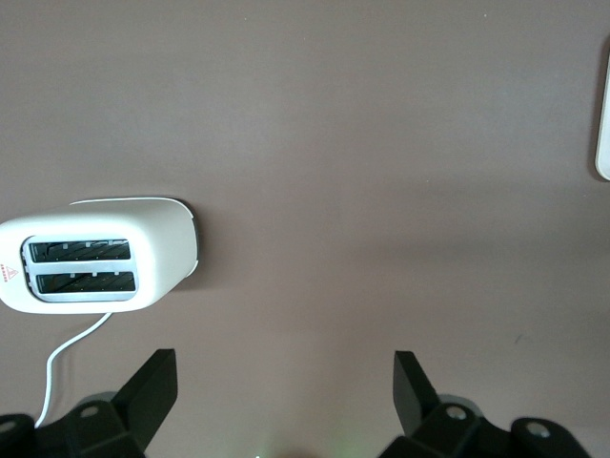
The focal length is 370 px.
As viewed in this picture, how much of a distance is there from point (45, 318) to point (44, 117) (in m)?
0.34

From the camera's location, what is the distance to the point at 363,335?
0.64 metres

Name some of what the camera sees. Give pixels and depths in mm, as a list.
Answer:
- toaster (95, 253): 501 mm

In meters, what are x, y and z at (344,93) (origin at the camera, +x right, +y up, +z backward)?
(0.055, 0.210, -0.553)

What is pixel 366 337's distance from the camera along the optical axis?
636mm

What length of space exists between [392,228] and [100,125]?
0.49 m

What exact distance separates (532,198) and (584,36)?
0.24m

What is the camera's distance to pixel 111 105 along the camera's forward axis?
1.865ft

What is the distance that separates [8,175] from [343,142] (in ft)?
1.79

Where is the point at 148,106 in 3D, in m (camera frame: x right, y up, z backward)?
(-0.247, 0.196, -0.567)

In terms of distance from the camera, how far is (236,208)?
0.60 meters

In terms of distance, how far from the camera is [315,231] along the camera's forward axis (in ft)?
1.97

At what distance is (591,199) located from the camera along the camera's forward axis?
22.55 inches

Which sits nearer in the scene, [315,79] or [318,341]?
[315,79]

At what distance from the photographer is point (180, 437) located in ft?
2.28

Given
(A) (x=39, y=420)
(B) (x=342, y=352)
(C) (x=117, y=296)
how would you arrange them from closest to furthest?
1. (C) (x=117, y=296)
2. (B) (x=342, y=352)
3. (A) (x=39, y=420)

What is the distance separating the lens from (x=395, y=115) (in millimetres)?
558

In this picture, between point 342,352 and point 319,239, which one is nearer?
point 319,239
